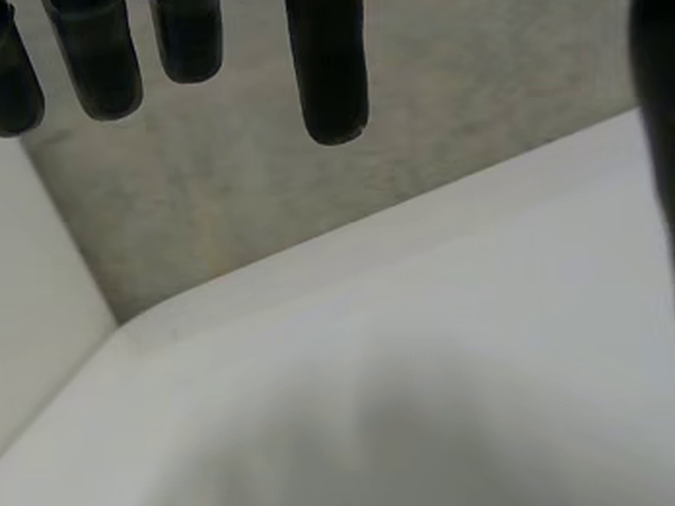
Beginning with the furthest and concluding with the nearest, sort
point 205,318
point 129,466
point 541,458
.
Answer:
point 205,318 → point 129,466 → point 541,458

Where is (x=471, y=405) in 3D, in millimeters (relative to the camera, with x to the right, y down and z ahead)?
(36, 42, 205)

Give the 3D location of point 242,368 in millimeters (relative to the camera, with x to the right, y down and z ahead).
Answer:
(-40, 48, 315)

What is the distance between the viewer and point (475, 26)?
0.513m

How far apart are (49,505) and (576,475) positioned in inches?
7.84

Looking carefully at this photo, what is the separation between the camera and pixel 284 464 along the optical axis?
0.216 meters

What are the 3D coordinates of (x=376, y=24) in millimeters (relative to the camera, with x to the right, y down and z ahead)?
(25, -149, 515)

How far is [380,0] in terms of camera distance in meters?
0.511

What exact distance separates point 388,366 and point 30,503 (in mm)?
148

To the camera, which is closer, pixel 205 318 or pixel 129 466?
pixel 129 466

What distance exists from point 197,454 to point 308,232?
1.020 feet

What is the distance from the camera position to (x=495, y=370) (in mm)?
220

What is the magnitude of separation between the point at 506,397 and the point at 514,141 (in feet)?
1.162

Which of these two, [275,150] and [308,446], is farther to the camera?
[275,150]

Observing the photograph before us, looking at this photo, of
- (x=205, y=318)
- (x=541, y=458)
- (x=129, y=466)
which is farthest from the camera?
(x=205, y=318)

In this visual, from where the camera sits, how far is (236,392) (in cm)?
29.1

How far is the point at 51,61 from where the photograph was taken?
0.529m

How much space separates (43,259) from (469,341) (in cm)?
34.3

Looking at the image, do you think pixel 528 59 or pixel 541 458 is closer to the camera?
pixel 541 458

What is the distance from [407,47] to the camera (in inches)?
20.37

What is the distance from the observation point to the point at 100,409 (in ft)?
1.167

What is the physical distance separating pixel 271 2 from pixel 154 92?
9.9 cm

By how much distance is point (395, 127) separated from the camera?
1.740 ft
